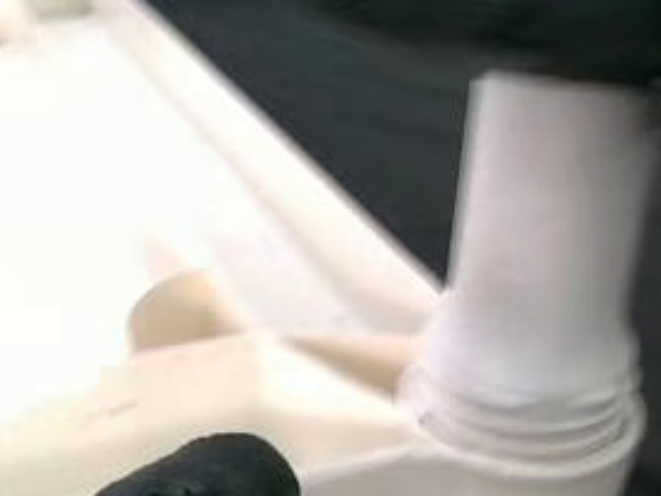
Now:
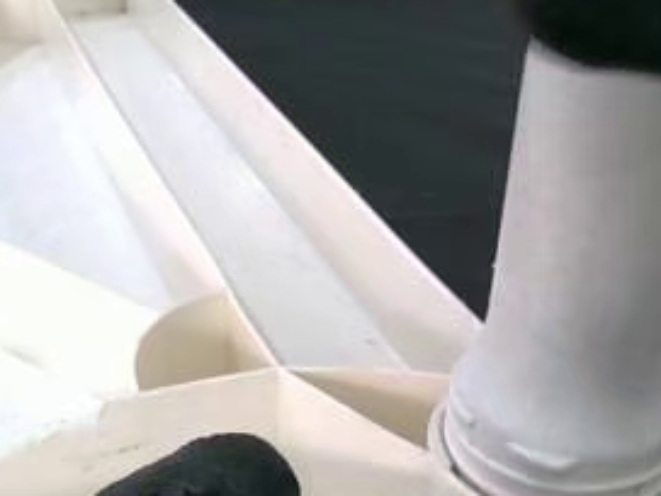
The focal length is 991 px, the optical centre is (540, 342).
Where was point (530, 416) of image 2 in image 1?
[492, 370]
